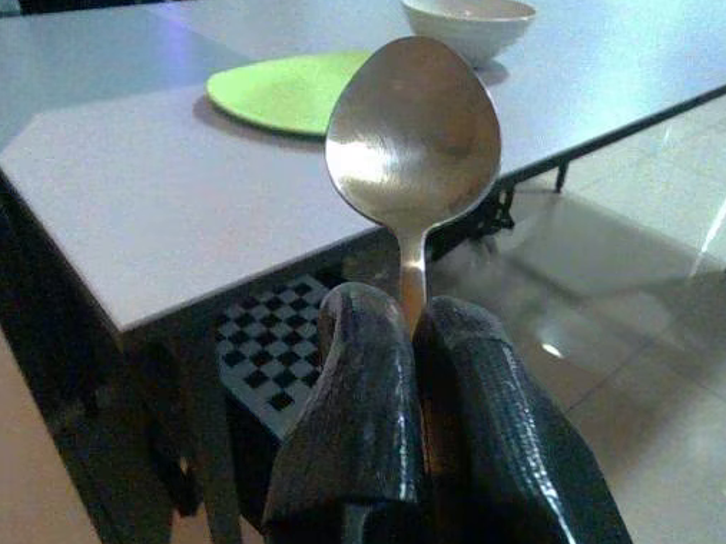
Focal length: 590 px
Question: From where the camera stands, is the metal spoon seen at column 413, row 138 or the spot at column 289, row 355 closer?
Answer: The metal spoon seen at column 413, row 138 is nearer the lens.

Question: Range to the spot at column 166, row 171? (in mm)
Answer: 437 mm from the camera.

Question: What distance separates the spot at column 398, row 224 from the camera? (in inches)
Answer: The camera is 5 in from the spot at column 398, row 224.

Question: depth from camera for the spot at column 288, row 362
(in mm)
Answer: About 977 mm.

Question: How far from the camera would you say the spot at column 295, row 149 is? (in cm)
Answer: The camera is 48 cm from the spot at column 295, row 149.

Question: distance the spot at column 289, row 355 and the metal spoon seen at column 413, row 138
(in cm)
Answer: Somewhere around 88 cm.

